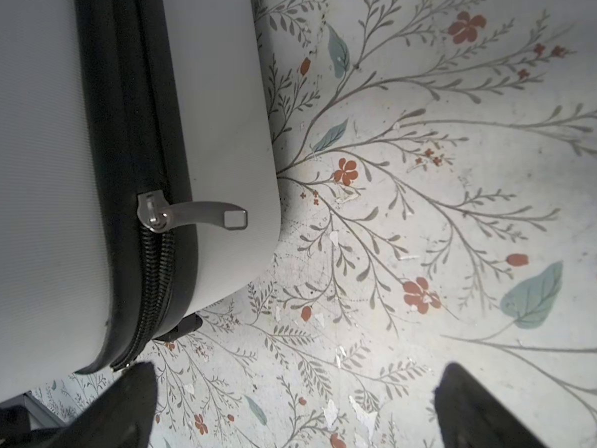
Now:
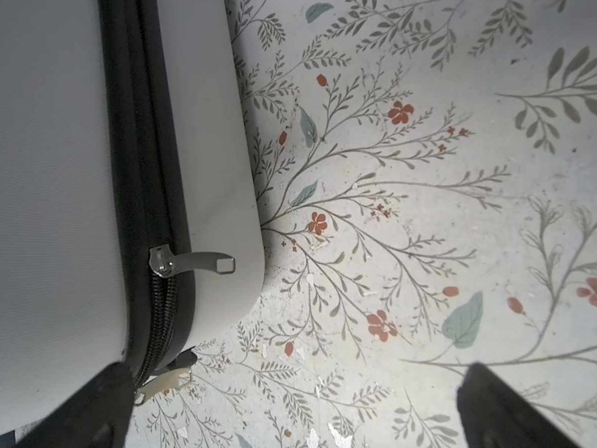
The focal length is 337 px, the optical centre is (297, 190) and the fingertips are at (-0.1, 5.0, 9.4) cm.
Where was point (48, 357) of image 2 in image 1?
[1, 333]
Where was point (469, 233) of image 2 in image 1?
[552, 187]
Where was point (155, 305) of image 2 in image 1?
[147, 266]
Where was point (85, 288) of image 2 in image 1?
[51, 243]
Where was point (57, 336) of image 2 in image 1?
[13, 306]
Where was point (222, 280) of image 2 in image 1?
[231, 236]
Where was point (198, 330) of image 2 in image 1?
[202, 293]
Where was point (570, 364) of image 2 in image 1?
out of view
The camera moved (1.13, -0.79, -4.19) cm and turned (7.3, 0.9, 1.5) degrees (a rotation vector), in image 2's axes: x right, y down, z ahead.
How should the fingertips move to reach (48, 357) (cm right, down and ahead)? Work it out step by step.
Match in image 1: (1, 333)
Lens distortion: small
Without the rotation = (1, 333) rotated by (-7.3, -0.9, -1.5) degrees = (-25, 398)
Parallax in x = -25 - 48 = -73 px
Pixels from centre = -25 - 297 = -322 px
Depth = (focal length · move right - pixels from centre · move ahead) / parallax = (337 · 1.13 - (-322) · (-4.19)) / (-73) = (380.81 - 1349.18) / (-73) = -968.37 / (-73) = 13.3 cm
Right of the camera ≈ -9.9 cm
Down from the camera ≈ 6.2 cm
From the fingertips = (right, down, depth) - fingertips = (-9.9, 6.2, 13.3) - (-0.1, 5.0, 9.4) = (-9.8, 1.2, 3.9) cm
Would closing now pinch that exact spot? no
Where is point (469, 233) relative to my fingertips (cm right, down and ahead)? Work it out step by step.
Match in image 1: (552, 187)
Lens distortion: small
Without the rotation = (552, 187) rotated by (-7.3, -0.9, -1.5) degrees = (546, 223)
Parallax in x = 546 - 469 = 77 px
Pixels from centre = 546 - 297 = 249 px
Depth = (focal length · move right - pixels from centre · move ahead) / parallax = (337 · 1.13 - 249 · (-4.19)) / 77 = (380.81 - (-1043.31)) / 77 = 1424.12 / 77 = 18.5 cm
Right of the camera ≈ 9.6 cm
Down from the camera ≈ 2.2 cm
From the fingertips = (right, down, depth) - fingertips = (9.6, 2.2, 18.5) - (-0.1, 5.0, 9.4) = (9.7, -2.8, 9.1) cm
Would closing now pinch that exact spot? no
